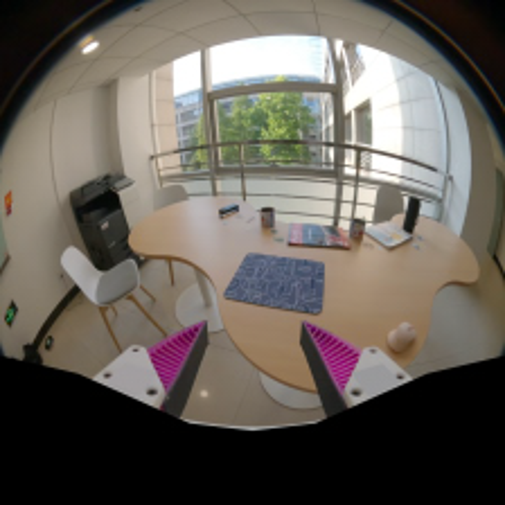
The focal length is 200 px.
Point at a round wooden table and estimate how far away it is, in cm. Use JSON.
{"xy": [215, 242], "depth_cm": 88.7}
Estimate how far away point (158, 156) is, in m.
2.333
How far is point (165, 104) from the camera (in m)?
2.070
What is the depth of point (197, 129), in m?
2.193
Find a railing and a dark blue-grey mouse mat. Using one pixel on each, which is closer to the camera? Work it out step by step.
Railing: pixel (271, 158), depth ≈ 207.2 cm
Dark blue-grey mouse mat: pixel (276, 282), depth ≈ 63.4 cm
Comparison: 63.4 < 207.2
Closer: dark blue-grey mouse mat
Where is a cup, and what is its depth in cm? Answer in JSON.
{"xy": [267, 219], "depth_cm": 95.8}
